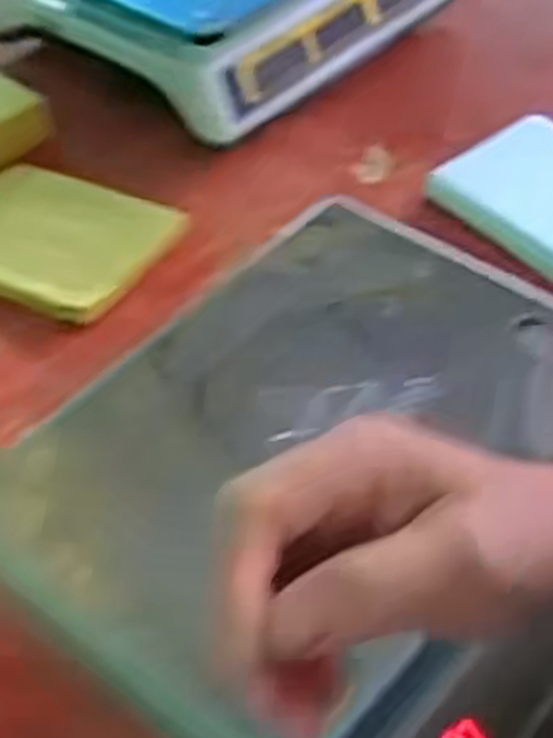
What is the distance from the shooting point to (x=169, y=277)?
76.1 centimetres

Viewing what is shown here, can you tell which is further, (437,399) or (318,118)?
(318,118)

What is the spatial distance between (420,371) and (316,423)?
0.206 feet

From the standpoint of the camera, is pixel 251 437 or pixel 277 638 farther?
pixel 251 437

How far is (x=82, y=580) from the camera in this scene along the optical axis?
467mm

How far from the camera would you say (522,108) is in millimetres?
911

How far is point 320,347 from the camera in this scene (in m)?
0.562

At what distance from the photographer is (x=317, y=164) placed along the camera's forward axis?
876 millimetres

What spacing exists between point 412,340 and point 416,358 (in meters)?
0.014

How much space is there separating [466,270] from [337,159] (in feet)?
1.017

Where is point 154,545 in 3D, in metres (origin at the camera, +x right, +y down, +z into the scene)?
(-0.054, 0.079, 0.478)

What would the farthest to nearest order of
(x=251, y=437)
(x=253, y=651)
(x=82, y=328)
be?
(x=82, y=328) > (x=251, y=437) > (x=253, y=651)

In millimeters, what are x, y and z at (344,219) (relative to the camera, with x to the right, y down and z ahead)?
(40, -88, 633)

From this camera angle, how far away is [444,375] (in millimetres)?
545

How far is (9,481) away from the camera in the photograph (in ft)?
1.653

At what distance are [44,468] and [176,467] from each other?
61mm

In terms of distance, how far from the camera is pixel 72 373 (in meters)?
0.710

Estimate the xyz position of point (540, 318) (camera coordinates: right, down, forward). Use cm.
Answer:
(14.2, -2.7, 56.3)

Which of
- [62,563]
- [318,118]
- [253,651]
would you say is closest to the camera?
[253,651]

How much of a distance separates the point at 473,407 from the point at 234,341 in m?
0.132

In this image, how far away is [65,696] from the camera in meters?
0.548

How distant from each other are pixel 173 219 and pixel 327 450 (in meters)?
0.517

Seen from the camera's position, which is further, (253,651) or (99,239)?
(99,239)
